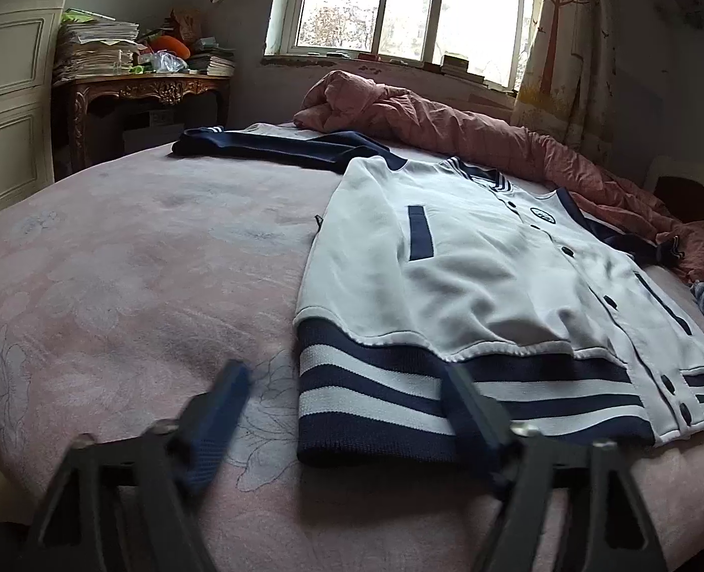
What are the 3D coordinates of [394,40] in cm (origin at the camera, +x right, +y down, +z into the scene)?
(22.8, -123.7, 118.6)

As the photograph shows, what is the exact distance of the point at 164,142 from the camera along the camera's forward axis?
116.8 cm

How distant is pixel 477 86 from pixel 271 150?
118.2 cm

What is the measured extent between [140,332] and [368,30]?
169.5cm

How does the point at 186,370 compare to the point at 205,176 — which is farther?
the point at 205,176

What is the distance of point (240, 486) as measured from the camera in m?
0.075

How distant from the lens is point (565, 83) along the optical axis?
878mm

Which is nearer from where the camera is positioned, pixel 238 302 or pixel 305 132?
pixel 238 302

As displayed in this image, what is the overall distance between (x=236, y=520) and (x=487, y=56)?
70.61 inches

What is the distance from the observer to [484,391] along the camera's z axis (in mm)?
115

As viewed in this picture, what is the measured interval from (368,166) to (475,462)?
363 mm

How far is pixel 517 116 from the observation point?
42.72 inches

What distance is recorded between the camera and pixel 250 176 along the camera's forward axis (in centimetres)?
35.6

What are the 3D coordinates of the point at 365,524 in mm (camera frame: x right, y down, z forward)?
(5, 71, 73)

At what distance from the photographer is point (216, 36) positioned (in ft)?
3.567

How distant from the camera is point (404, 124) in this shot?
3.099 feet

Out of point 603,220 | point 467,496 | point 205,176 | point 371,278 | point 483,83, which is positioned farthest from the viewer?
point 483,83

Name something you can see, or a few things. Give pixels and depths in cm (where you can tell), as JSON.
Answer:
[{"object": "pink bed", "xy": [107, 270], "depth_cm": 14.5}, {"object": "carved wooden worktop", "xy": [142, 90], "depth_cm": 72.6}, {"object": "window", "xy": [409, 4]}]
